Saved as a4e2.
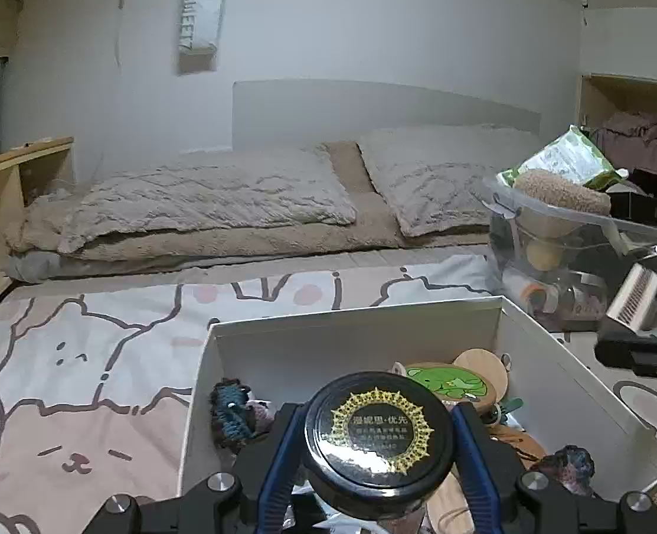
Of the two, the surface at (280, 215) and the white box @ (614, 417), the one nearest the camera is the white box @ (614, 417).
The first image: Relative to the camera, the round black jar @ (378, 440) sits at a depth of 0.095 m.
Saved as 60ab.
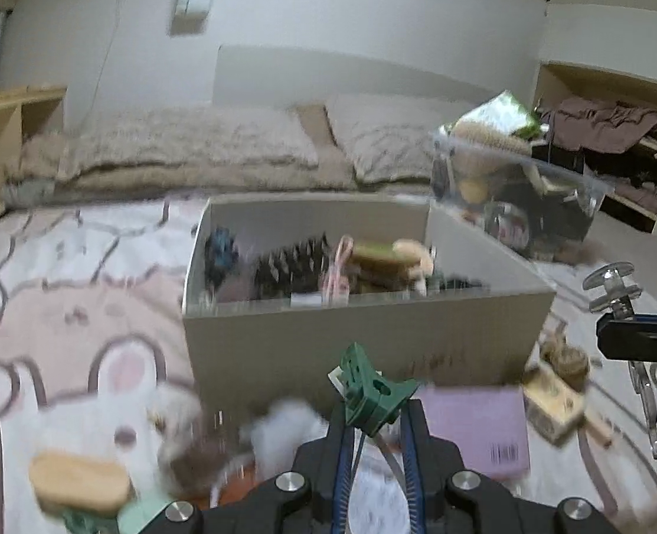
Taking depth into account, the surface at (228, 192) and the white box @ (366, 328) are 0.702 m apart.
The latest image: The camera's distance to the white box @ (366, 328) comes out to 0.242 m.
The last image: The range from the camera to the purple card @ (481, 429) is 0.220 m.
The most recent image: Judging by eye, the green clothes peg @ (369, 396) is 0.097 m from the camera.
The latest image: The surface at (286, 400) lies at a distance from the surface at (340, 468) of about 0.165 m.
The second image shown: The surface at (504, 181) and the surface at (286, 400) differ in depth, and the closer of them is the surface at (286, 400).
